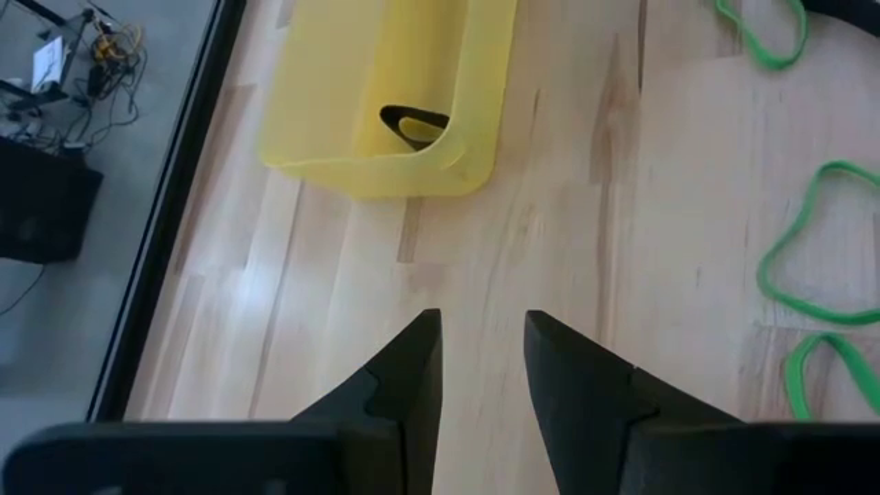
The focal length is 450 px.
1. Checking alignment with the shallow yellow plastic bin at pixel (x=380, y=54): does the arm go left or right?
Left.
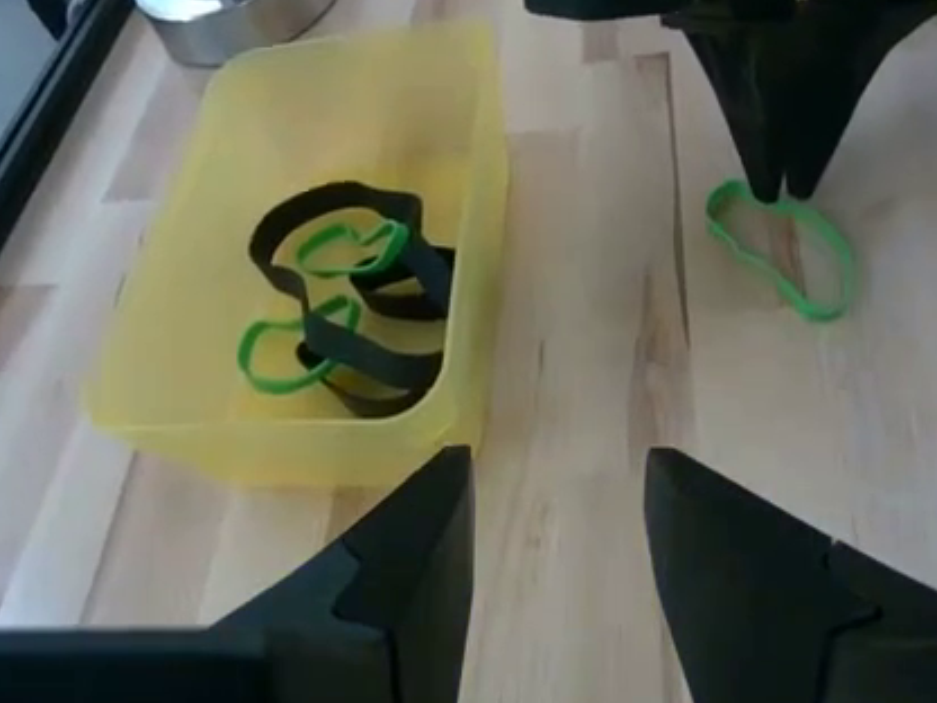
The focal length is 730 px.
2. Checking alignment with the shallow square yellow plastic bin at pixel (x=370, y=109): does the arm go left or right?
Left.
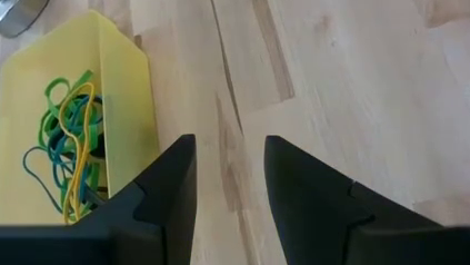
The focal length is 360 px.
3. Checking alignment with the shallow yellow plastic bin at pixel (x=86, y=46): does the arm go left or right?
Left.
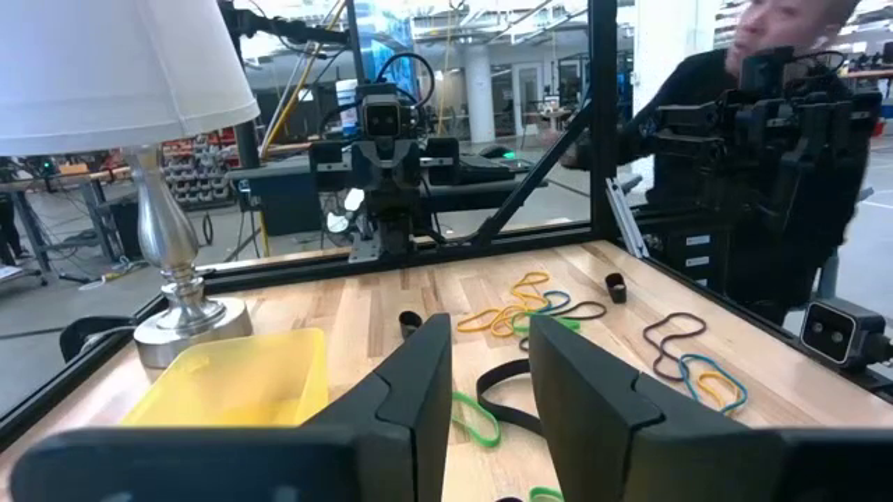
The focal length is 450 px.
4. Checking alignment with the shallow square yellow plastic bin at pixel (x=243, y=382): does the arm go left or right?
Left.
